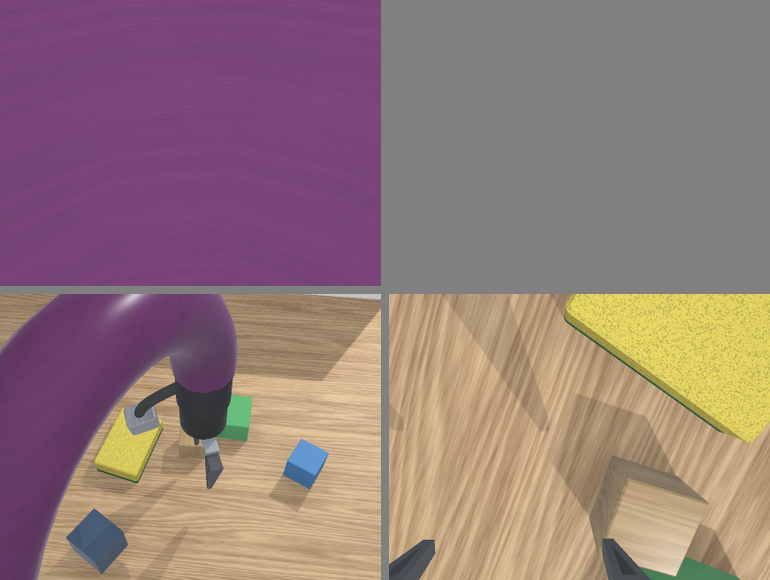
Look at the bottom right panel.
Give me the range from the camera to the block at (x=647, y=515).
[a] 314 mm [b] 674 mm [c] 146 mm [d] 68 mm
c
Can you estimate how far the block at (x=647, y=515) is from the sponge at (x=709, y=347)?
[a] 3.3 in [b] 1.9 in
a
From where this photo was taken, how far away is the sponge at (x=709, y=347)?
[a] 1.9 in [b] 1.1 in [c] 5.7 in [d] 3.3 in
c
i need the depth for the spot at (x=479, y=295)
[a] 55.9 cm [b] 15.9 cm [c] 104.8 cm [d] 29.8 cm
b
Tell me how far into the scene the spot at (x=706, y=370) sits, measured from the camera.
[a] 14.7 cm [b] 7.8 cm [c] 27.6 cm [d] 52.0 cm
a
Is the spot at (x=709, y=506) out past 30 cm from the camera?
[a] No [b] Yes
a
